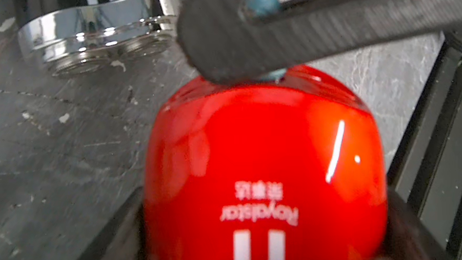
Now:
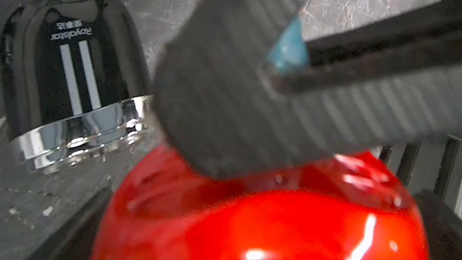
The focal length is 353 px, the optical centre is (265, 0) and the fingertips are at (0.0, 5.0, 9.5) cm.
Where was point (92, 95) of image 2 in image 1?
out of view
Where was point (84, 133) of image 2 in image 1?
[101, 26]
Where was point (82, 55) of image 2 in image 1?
out of view
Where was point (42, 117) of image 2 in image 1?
[54, 2]
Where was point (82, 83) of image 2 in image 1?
out of view
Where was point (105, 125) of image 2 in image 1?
[124, 20]
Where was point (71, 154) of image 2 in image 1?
[86, 49]
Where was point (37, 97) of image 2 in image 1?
out of view
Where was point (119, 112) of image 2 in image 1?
[140, 8]
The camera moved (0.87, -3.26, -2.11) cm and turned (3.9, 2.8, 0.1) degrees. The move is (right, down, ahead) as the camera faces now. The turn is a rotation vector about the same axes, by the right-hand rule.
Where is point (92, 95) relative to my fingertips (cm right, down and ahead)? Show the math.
Same point in image 1: out of view, so can't triangulate
Depth ~ 14.3 cm
Right of the camera ~ -7.0 cm
Down from the camera ~ 3.6 cm
From the fingertips = (right, down, depth) - fingertips = (-7.0, 3.6, 14.3) - (0.0, 5.0, 9.5) = (-7.0, -1.4, 4.8) cm
Between the fingers? no
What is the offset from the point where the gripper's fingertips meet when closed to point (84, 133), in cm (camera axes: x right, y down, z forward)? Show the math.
Same point in image 1: (101, 26)
Lens distortion: small
Without the rotation = (101, 26) rotated by (-3.9, -2.8, -0.1) degrees = (78, 52)
Shift in y = 52 - 133 = -81 px
Pixels from centre = 52 - 0 = 52 px
Depth = (focal length * move down - pixels from centre * move ahead) / shift = (353 * (-3.26) - 52 * (-2.11)) / (-81) = (-1150.78 - (-109.72)) / (-81) = -1041.06 / (-81) = 12.9 cm
Right of the camera ~ -6.7 cm
Down from the camera ~ 4.5 cm
From the fingertips = (right, down, depth) - fingertips = (-6.7, 4.5, 12.9) - (0.0, 5.0, 9.5) = (-6.7, -0.5, 3.4) cm
Between the fingers? no
